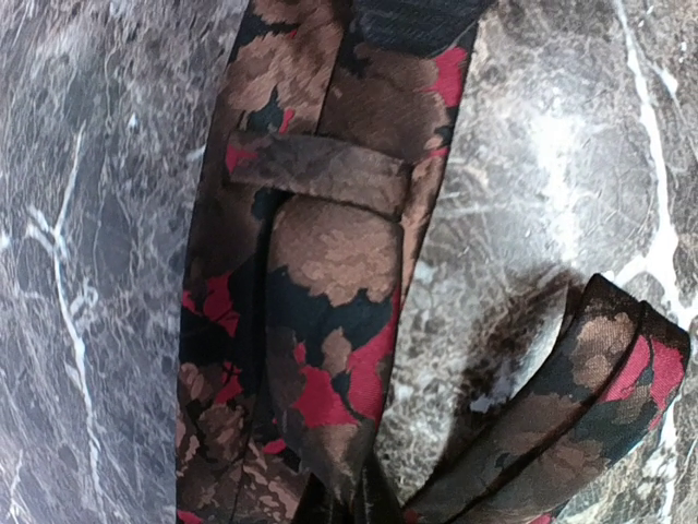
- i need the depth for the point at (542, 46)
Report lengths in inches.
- About 3.4in
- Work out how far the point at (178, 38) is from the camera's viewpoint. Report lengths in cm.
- About 10.2cm
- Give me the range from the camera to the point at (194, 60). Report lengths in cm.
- About 10.2cm
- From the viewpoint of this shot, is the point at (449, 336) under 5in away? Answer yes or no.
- Yes
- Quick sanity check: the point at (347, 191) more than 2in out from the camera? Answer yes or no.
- Yes
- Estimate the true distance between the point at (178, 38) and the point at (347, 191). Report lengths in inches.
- About 3.3in
